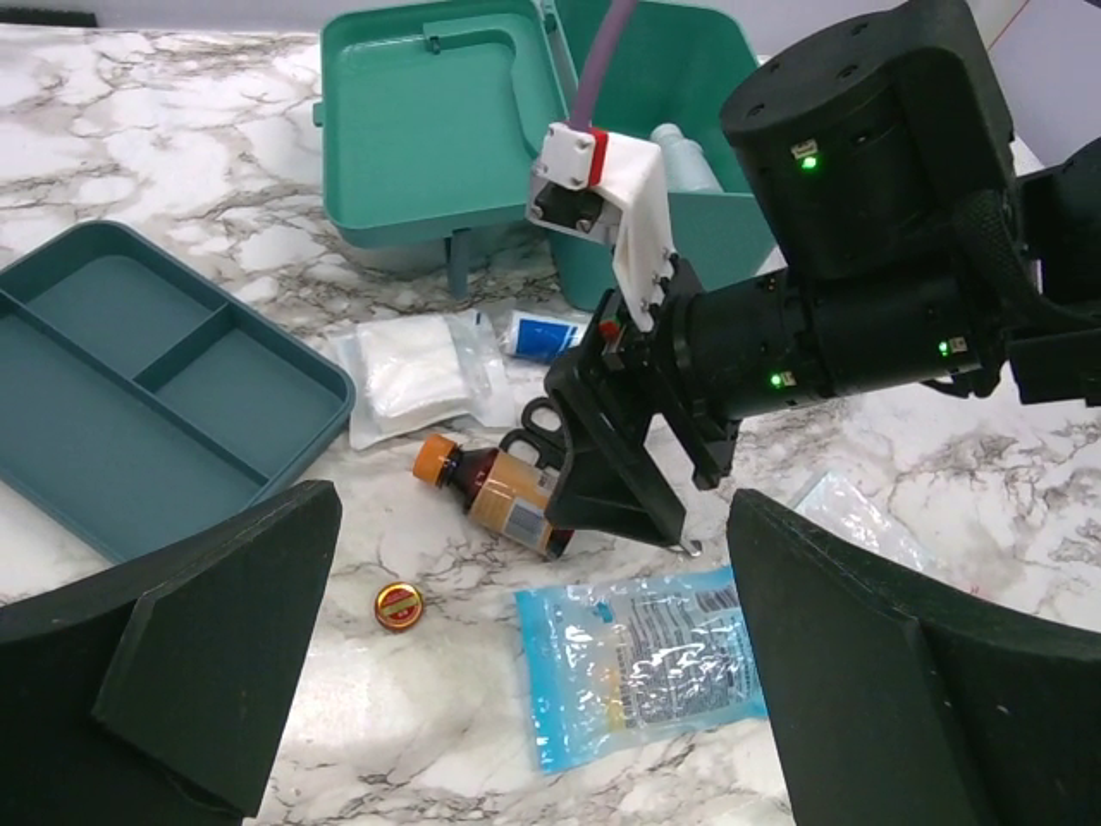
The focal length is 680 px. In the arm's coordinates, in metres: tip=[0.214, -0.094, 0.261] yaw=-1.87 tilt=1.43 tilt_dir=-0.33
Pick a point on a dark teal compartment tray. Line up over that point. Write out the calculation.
Dark teal compartment tray: pixel (162, 408)
Going straight down, the gripper lands at: (444, 698)
Offset right in the image ~ -0.177 m
Offset up in the image ~ 0.146 m
Image right, in the arm's axes = (cos(yaw), sin(yaw)) = (cos(-1.87), sin(-1.87)) = (-0.295, -0.956)
Image up, in the arm's axes = (-sin(yaw), cos(yaw)) = (0.956, -0.295)
Move = offset right * image right + offset up * image up = -0.177 * (-0.295, -0.956) + 0.146 * (0.956, -0.295) = (0.192, 0.126) m
New position = tip + move = (0.214, -0.094) + (0.192, 0.126) = (0.406, 0.032) m
Distance to move = sqrt(0.192**2 + 0.126**2) = 0.230 m
Lined up to begin with (within 0.02 m)? 0.230 >= 0.02, so no
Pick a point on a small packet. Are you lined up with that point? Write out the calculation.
Small packet: pixel (637, 661)
Going straight down, the gripper lands at: (444, 698)
Offset right in the image ~ 0.102 m
Offset up in the image ~ 0.021 m
Image right, in the arm's axes = (cos(yaw), sin(yaw)) = (cos(-1.87), sin(-1.87)) = (-0.295, -0.956)
Image up, in the arm's axes = (-sin(yaw), cos(yaw)) = (0.956, -0.295)
Move = offset right * image right + offset up * image up = 0.102 * (-0.295, -0.956) + 0.021 * (0.956, -0.295) = (-0.010, -0.104) m
New position = tip + move = (0.214, -0.094) + (-0.010, -0.104) = (0.204, -0.198) m
Distance to move = sqrt((-0.010)**2 + (-0.104)**2) = 0.104 m
Lined up (within 0.02 m)? 0.104 >= 0.02, so no
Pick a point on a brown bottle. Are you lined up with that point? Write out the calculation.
Brown bottle: pixel (506, 491)
Going straight down, the gripper lands at: (444, 698)
Offset right in the image ~ 0.022 m
Offset up in the image ~ 0.103 m
Image right, in the arm's axes = (cos(yaw), sin(yaw)) = (cos(-1.87), sin(-1.87)) = (-0.295, -0.956)
Image up, in the arm's axes = (-sin(yaw), cos(yaw)) = (0.956, -0.295)
Move = offset right * image right + offset up * image up = 0.022 * (-0.295, -0.956) + 0.103 * (0.956, -0.295) = (0.092, -0.051) m
New position = tip + move = (0.214, -0.094) + (0.092, -0.051) = (0.306, -0.145) m
Distance to move = sqrt(0.092**2 + (-0.051)**2) = 0.105 m
Lined up (within 0.02 m)? 0.105 >= 0.02, so no
